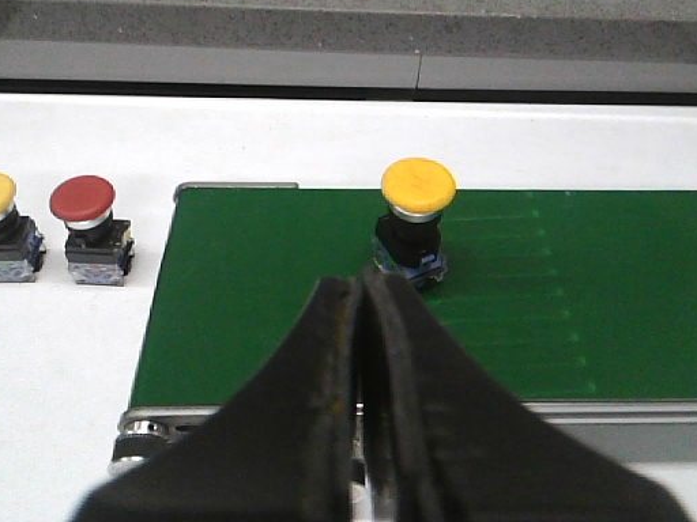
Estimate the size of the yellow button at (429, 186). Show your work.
Physical span ≈ 3.8 cm
Opposite edges: (383, 186), (455, 186)
Span in pixels = 455 − 383 = 72 px
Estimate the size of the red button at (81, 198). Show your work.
Physical span ≈ 3.7 cm
Opposite edges: (51, 198), (113, 198)
Span in pixels = 113 − 51 = 62 px
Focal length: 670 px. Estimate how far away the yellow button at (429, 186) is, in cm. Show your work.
Depth = focal length × physical span / span in pixels = 670 × 3.8 / 72 = 35.4 cm
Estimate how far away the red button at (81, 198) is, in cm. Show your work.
Depth = focal length × physical span / span in pixels = 670 × 3.7 / 62 = 40.0 cm
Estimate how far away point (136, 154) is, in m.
0.554
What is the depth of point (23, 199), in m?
0.514
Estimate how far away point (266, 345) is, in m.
0.353
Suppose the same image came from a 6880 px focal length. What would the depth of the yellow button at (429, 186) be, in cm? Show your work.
Depth = focal length × physical span / span in pixels = 6880 × 3.8 / 72 = 363.1 cm
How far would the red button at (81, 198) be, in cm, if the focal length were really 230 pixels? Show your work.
Depth = focal length × physical span / span in pixels = 230 × 3.7 / 62 = 13.7 cm
